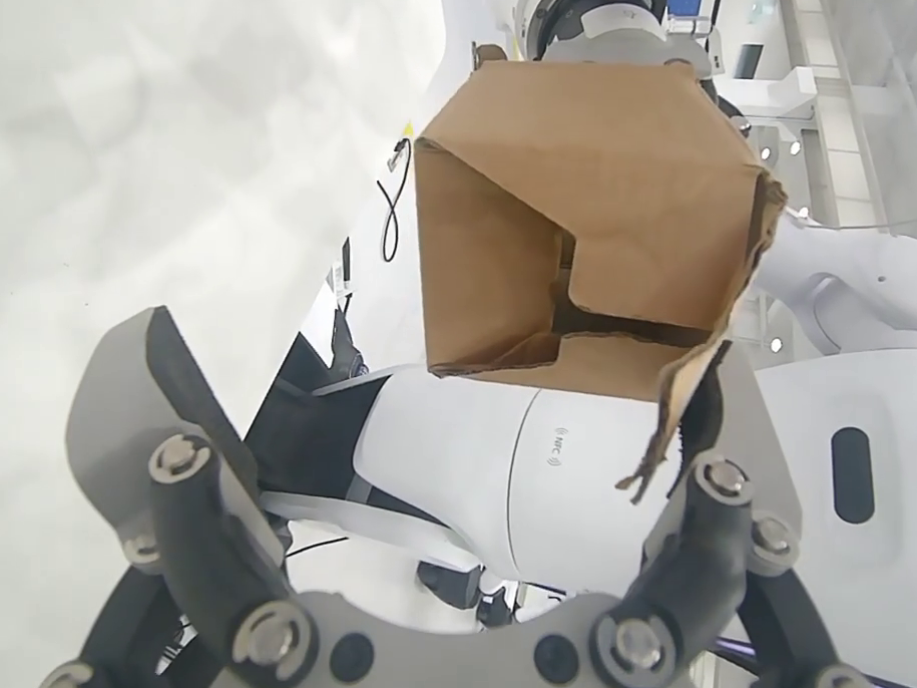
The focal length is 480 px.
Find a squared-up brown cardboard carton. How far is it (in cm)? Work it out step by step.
Pixel: (597, 218)
Edge pixels: (414, 153), (738, 298)
Size in pixels = sqrt((738 - 414)**2 + (298 - 153)**2) = 355 px
Actual size ~ 9.0 cm
Depth = focal length * actual size / size in pixels = 480 * 9.0 / 355 = 12.2 cm
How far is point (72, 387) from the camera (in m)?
0.240
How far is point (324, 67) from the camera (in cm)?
39.8
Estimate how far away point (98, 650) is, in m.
0.067
